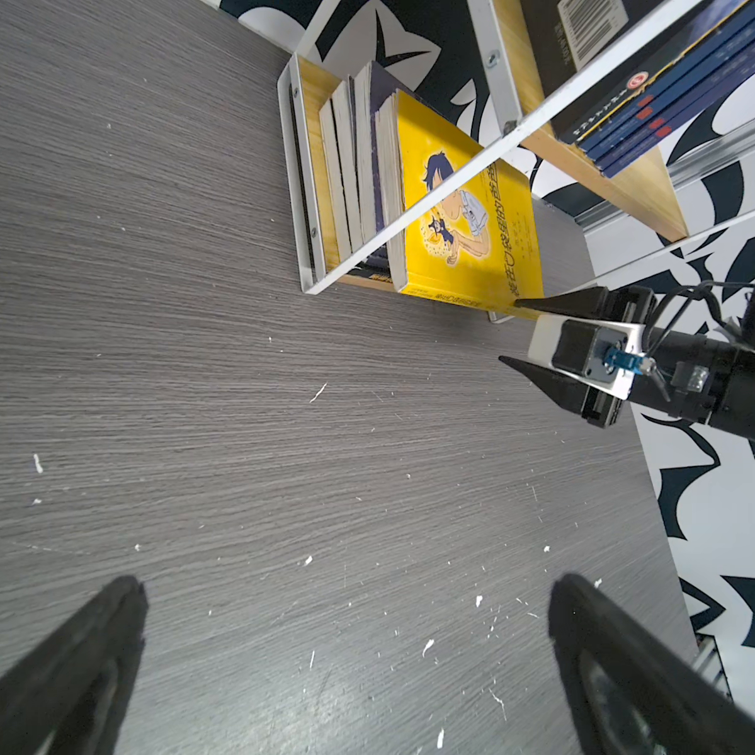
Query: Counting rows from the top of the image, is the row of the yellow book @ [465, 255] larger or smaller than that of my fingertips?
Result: Smaller
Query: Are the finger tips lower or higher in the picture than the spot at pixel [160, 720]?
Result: Higher
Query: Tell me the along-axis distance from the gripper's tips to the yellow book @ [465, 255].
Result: 299mm
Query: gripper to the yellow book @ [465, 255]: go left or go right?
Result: Right
